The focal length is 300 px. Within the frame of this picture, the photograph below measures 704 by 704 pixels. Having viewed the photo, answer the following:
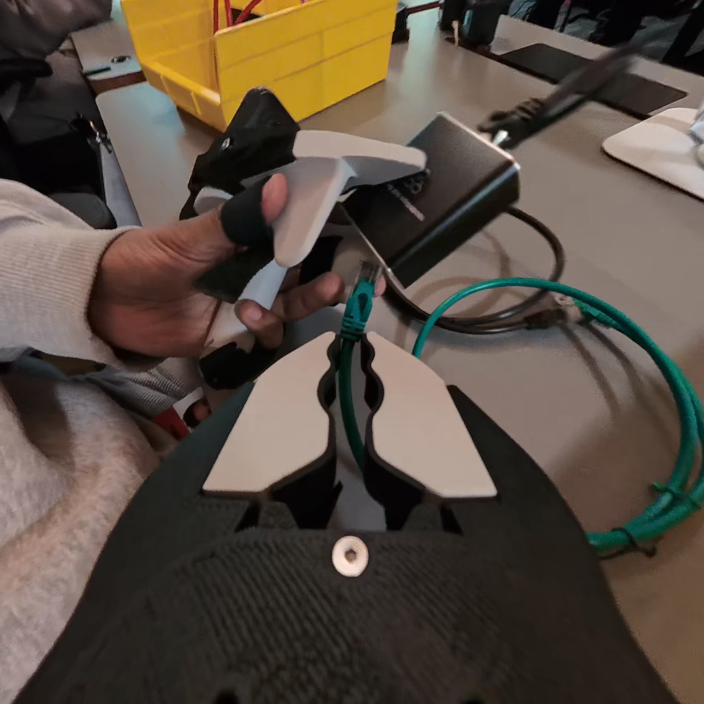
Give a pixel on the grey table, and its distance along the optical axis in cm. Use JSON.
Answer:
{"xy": [533, 400], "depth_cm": 19.6}

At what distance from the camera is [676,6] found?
1372 millimetres

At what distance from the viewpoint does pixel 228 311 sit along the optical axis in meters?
0.17

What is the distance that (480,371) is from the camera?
20.8cm

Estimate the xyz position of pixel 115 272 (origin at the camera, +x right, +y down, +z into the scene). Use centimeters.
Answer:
(-11.6, -3.9, 14.5)

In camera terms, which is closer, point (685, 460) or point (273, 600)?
point (273, 600)

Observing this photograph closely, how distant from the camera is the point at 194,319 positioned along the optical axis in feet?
0.56

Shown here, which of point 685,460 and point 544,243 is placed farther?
point 544,243

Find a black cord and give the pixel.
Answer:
[533,118]

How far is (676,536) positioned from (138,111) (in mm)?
722

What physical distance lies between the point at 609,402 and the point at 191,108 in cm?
53.4

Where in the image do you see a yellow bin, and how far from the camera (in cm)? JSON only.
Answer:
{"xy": [266, 49], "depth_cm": 31.5}

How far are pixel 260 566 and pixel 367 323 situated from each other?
19.4cm

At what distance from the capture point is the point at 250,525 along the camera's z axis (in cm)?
6.2

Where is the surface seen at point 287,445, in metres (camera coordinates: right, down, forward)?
(-0.016, 0.024, 0.075)

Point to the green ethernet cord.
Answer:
(348, 388)

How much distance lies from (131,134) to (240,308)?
1.446 feet

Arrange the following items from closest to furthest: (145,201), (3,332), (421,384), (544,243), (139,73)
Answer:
(421,384) < (3,332) < (544,243) < (145,201) < (139,73)

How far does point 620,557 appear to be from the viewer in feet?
0.50

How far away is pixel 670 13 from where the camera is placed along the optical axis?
1.39 meters

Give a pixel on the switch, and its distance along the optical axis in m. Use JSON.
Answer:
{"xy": [449, 190], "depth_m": 0.114}

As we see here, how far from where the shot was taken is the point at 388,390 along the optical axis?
0.308 feet
